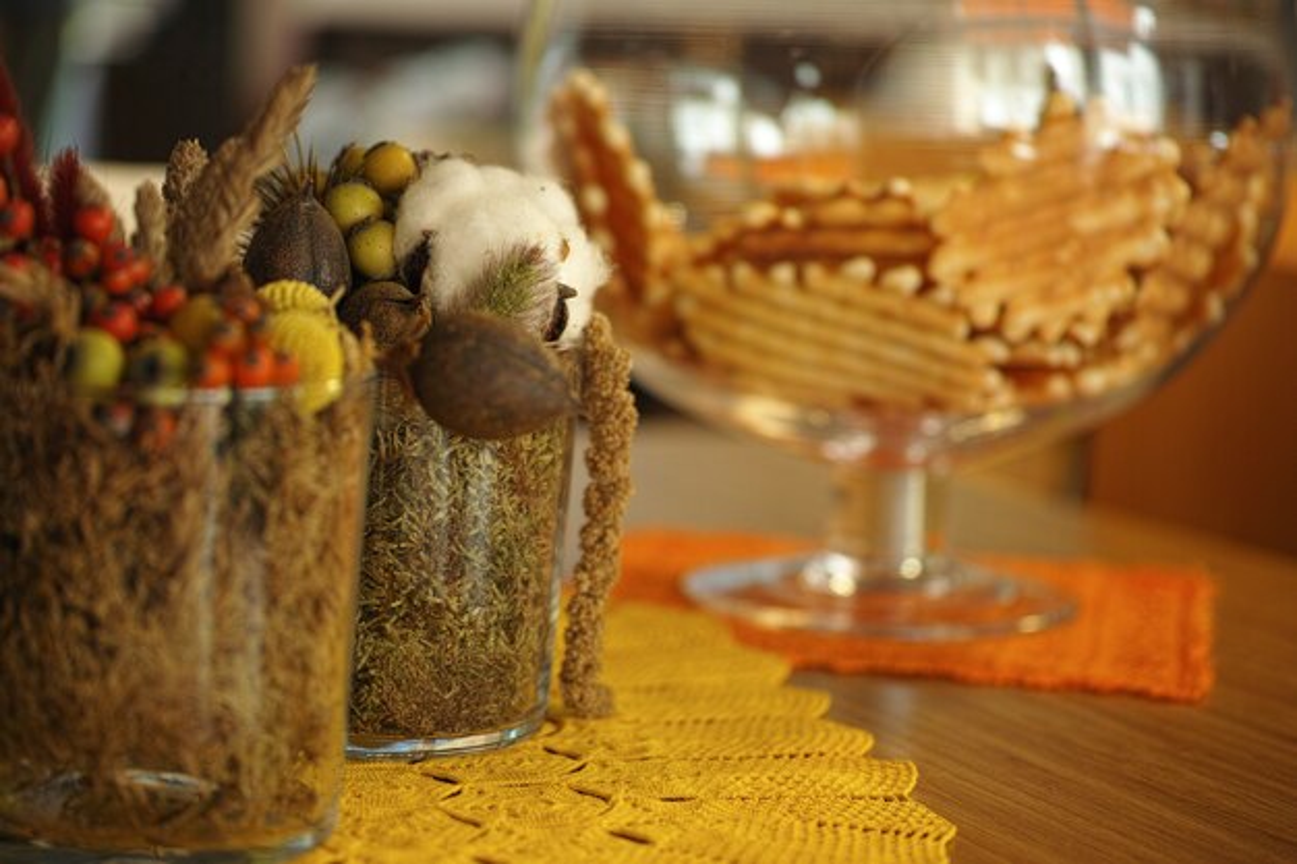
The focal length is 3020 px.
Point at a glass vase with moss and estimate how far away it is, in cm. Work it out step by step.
Position in the image: (485, 467)
Edges: (465, 749), (502, 168)
Size in the image = √((502 - 465)² + (749 - 168)²) = 582 px
Physical size ≈ 16.0 cm
Depth = focal length × physical size / size in the image = 3020 × 16.0 / 582 = 83.0 cm
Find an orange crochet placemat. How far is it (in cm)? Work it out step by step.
Position in the image: (1070, 655)
Edges: (618, 585), (1211, 647)
Size in the image = √((1211 - 618)² + (647 - 585)²) = 596 px
Physical size ≈ 21.6 cm
Depth = focal length × physical size / size in the image = 3020 × 21.6 / 596 = 109.4 cm
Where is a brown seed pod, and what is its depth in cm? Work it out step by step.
Position in the image: (487, 378)
Edges: (419, 355), (574, 407)
Size in the image = √((574 - 419)² + (407 - 355)²) = 163 px
Physical size ≈ 4.3 cm
Depth = focal length × physical size / size in the image = 3020 × 4.3 / 163 = 79.7 cm
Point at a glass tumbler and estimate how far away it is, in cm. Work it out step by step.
Position in the image: (456, 585)
Edges: (436, 751), (473, 440)
Size in the image = √((473 - 436)² + (751 - 440)²) = 313 px
Physical size ≈ 8.7 cm
Depth = focal length × physical size / size in the image = 3020 × 8.7 / 313 = 83.9 cm
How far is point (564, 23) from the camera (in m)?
1.200
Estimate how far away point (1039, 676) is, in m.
1.027
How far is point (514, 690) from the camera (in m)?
0.867
